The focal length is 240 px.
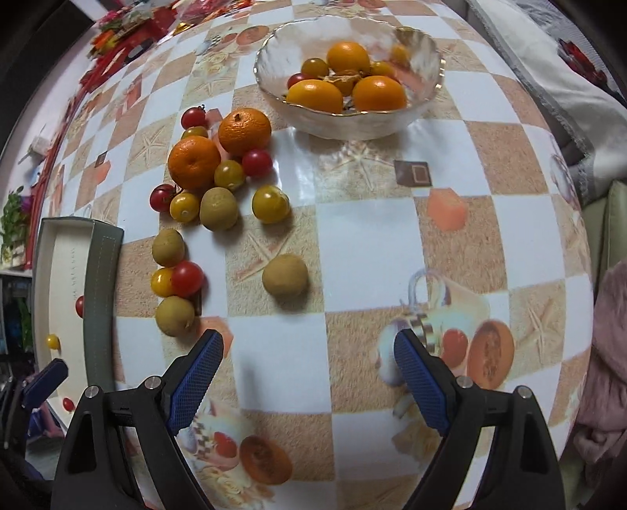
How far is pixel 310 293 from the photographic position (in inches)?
5.64

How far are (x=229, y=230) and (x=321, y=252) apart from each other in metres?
0.064

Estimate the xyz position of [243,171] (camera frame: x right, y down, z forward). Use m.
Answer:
(-0.042, -0.063, 0.145)

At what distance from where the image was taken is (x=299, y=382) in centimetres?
13.9

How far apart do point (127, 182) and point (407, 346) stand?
269 mm

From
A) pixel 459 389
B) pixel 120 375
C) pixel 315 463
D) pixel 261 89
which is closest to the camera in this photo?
pixel 459 389

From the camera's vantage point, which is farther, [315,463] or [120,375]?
[120,375]

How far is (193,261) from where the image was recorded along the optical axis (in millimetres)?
158

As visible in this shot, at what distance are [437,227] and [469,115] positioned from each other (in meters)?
0.111

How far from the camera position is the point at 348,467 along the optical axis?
126mm

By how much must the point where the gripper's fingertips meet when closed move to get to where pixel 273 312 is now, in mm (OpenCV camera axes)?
(-22, -9, 16)

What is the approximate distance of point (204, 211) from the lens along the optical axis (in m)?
0.136

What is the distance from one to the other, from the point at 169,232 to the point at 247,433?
15.2 cm

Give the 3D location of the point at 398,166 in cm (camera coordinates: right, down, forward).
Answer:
(6.0, -6.7, 14.2)

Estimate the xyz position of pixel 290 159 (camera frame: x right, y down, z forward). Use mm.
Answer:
(-12, -75, 154)

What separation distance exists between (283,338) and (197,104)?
0.736ft

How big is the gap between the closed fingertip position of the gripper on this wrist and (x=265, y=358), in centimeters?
3.8

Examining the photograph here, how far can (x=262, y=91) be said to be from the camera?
0.362ft

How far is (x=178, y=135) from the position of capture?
175mm

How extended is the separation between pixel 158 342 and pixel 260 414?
0.096 m

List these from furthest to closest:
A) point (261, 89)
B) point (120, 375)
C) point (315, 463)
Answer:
point (120, 375)
point (315, 463)
point (261, 89)

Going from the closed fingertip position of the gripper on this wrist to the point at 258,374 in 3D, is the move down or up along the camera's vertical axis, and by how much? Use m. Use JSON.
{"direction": "down", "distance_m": 0.032}

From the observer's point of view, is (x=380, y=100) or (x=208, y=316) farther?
(x=208, y=316)

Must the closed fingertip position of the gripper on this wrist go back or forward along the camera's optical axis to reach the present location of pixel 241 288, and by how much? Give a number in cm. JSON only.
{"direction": "forward", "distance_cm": 2.1}

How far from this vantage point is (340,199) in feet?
0.479

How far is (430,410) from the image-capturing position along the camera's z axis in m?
0.067
